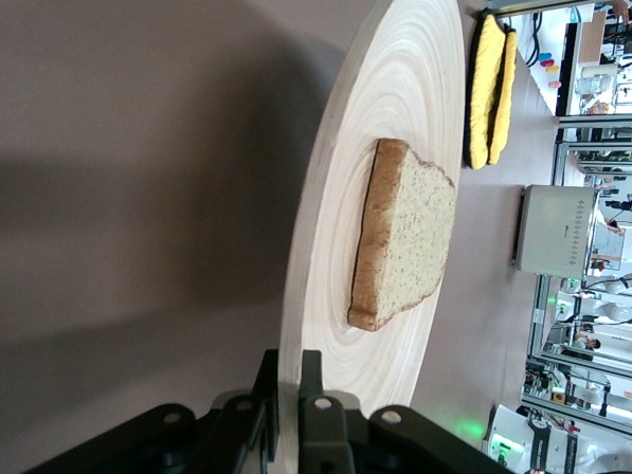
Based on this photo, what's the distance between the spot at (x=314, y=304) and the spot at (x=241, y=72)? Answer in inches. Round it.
6 inches

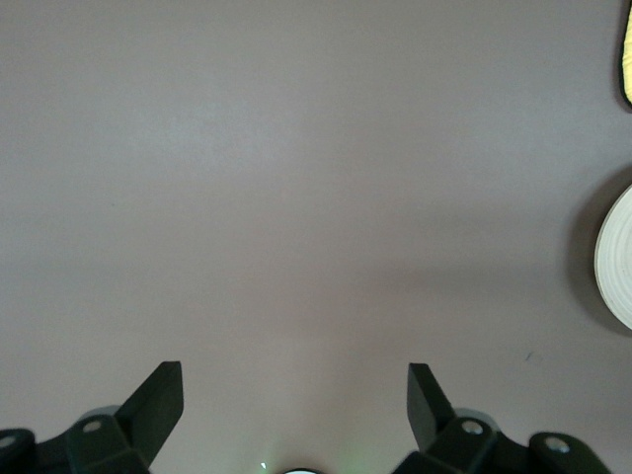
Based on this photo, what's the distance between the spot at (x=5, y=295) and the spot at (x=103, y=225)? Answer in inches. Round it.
9 inches

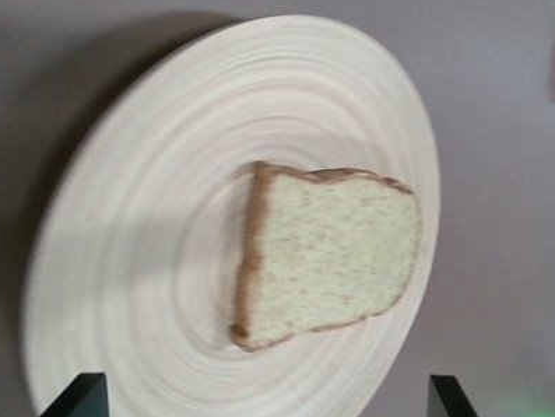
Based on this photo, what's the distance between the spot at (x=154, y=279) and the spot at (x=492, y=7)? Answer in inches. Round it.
15 inches

